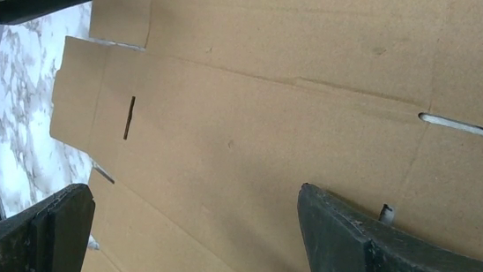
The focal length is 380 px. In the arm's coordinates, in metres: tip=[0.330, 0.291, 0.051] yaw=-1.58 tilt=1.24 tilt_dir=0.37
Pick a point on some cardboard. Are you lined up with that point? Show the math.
Cardboard: pixel (294, 65)
Going straight down, the gripper lands at: (256, 195)
Error right in the picture ≈ 0.027 m
Error up in the picture ≈ 0.053 m
Picture right, in the arm's axes = (cos(yaw), sin(yaw)) = (cos(-1.58), sin(-1.58)) = (-0.009, -1.000)
Picture up, in the arm's axes = (-sin(yaw), cos(yaw)) = (1.000, -0.009)
Move = error right * picture right + error up * picture up = 0.027 * (-0.009, -1.000) + 0.053 * (1.000, -0.009) = (0.053, -0.027) m
Goal = tip + move = (0.330, 0.291) + (0.053, -0.027) = (0.383, 0.264) m
Distance to move = sqrt(0.053^2 + (-0.027)^2) = 0.059 m
Lined up (within 0.02 m)? 0.059 >= 0.02, so no
